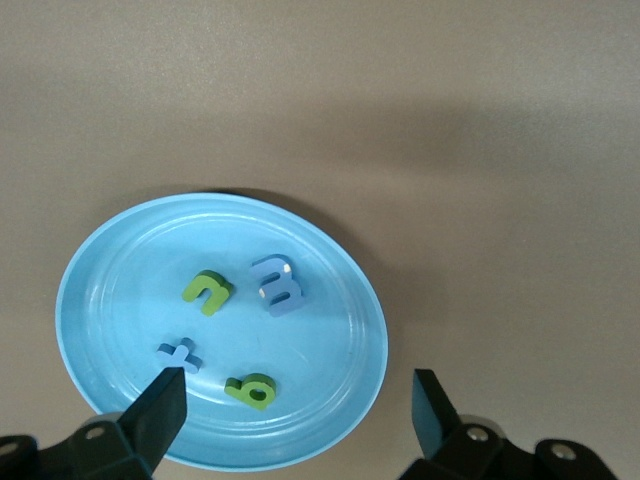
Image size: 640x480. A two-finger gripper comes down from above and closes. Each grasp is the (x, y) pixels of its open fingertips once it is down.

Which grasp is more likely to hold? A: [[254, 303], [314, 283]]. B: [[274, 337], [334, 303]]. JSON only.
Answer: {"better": "A", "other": "misses"}

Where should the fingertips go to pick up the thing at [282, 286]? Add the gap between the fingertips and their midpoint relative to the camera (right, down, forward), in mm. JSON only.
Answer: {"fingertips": [[256, 244], [297, 320]], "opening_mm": 57, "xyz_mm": [-28, 25, 239]}

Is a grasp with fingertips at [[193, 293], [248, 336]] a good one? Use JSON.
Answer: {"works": false, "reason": "finger_hits_object"}

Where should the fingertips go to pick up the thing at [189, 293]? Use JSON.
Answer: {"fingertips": [[179, 266], [237, 311]]}

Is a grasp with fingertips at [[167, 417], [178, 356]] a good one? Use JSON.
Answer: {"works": false, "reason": "finger_hits_object"}

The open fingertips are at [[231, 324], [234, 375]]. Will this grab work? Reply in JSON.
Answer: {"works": false, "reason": "misses"}

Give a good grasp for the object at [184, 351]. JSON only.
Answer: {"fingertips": [[174, 370], [192, 324]]}

